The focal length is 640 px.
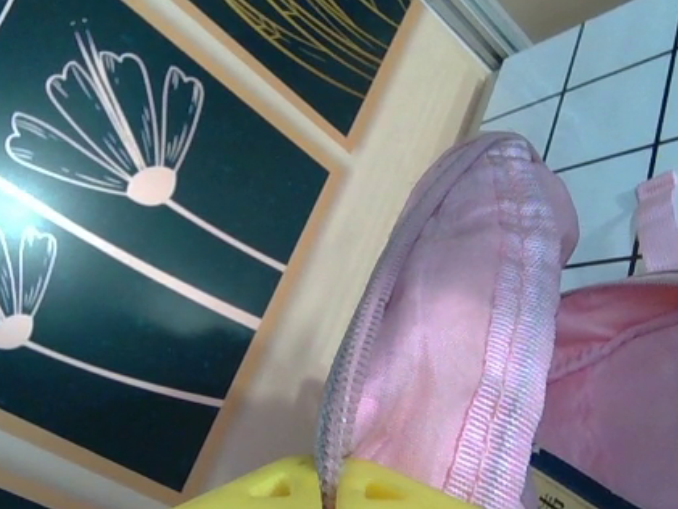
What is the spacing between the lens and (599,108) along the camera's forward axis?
54.8cm

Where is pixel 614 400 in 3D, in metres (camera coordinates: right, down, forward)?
(0.148, 0.078, 0.347)

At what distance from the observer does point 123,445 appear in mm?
448

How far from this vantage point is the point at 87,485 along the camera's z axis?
42.9cm

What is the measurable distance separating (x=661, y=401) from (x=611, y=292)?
0.062m

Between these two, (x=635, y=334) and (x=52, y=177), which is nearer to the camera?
(x=635, y=334)

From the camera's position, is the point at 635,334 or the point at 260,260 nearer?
the point at 635,334

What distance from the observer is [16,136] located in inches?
17.12

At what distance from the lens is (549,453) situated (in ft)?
1.140

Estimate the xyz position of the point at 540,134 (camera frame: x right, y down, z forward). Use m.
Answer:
(0.183, -0.109, 0.588)

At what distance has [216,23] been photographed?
0.547 m

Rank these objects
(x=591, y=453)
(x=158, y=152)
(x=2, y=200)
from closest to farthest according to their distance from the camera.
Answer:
(x=591, y=453), (x=2, y=200), (x=158, y=152)

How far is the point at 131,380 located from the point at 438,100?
44.2 cm

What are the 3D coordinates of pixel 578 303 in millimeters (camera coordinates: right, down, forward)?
(136, 28, 368)

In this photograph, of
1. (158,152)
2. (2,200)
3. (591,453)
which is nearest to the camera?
(591,453)

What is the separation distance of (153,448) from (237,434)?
0.069 metres

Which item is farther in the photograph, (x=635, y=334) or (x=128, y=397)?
(x=128, y=397)

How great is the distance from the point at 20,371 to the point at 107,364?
58 millimetres

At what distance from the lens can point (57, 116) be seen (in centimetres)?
45.4

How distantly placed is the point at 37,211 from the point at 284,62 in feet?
0.864

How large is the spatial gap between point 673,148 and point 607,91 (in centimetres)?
11.1

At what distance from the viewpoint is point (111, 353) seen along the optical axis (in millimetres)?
454

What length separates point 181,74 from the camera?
519 millimetres
